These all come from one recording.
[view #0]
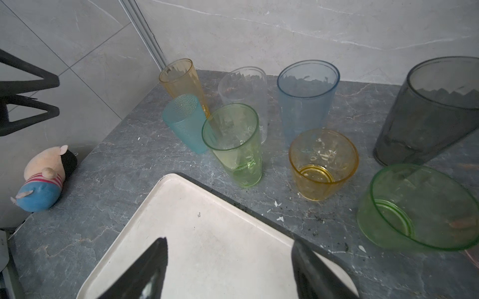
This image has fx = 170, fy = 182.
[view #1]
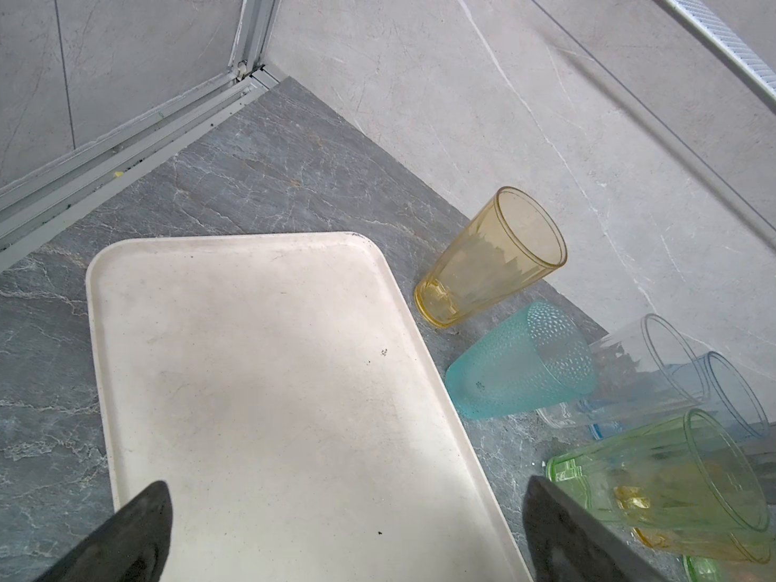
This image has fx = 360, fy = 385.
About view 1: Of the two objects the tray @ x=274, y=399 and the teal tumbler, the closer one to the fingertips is the tray.
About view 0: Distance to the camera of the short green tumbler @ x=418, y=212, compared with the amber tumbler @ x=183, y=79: closer.
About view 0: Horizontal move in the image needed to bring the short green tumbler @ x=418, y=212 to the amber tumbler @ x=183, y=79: left.
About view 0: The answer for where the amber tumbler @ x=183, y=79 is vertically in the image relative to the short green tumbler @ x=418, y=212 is up.
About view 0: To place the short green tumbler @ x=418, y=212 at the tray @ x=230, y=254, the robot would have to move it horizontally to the left in the image.
